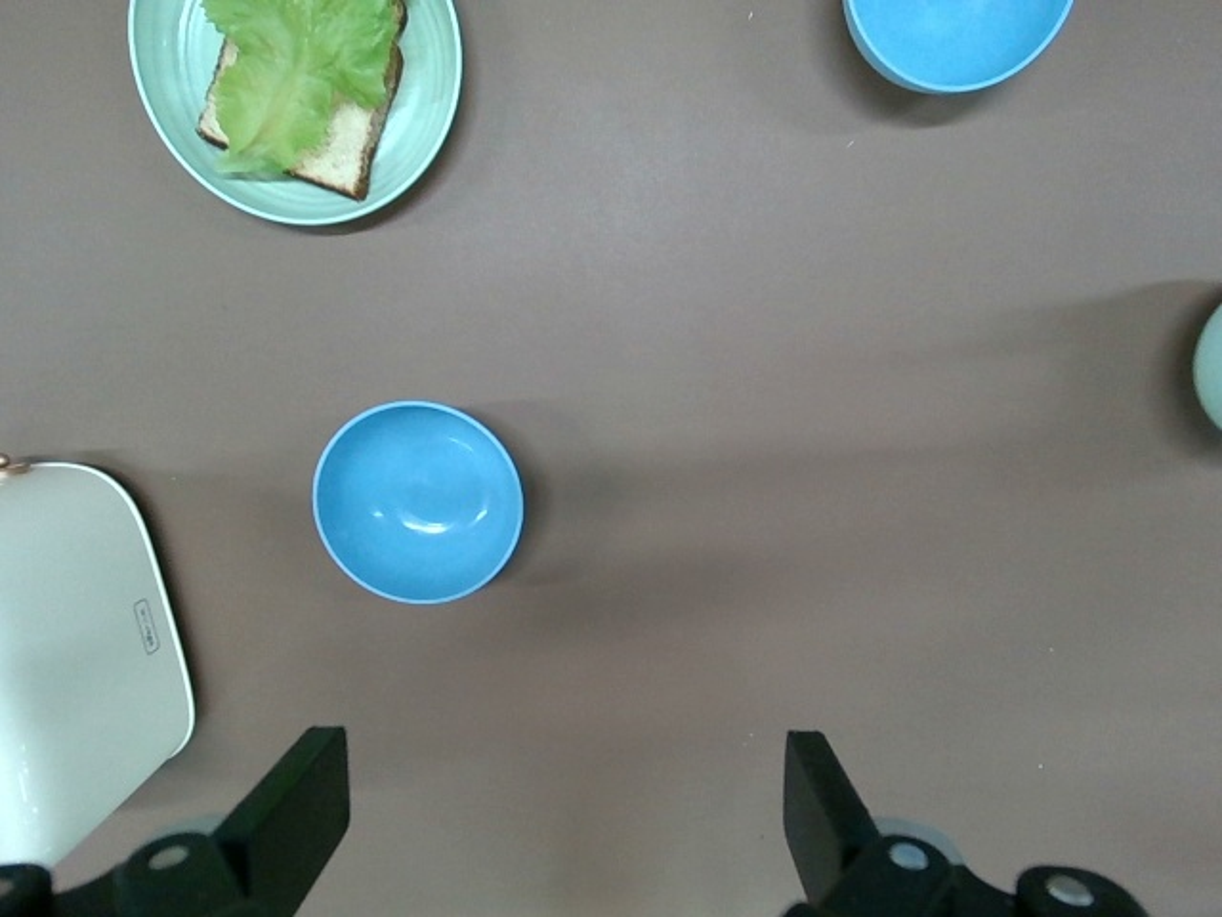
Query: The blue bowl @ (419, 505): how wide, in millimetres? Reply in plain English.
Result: From the image, the width of the blue bowl @ (419, 505) is estimated at 134 millimetres.
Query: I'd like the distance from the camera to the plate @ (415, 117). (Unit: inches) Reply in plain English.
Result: From the viewpoint of this photo, the plate @ (415, 117) is 18.4 inches away.
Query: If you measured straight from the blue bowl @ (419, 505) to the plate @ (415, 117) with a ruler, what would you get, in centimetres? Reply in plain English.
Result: The straight-line distance between the blue bowl @ (419, 505) and the plate @ (415, 117) is 25.2 centimetres.
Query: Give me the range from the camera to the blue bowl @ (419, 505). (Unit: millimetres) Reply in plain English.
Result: From where the picture was taken, the blue bowl @ (419, 505) is about 509 millimetres away.
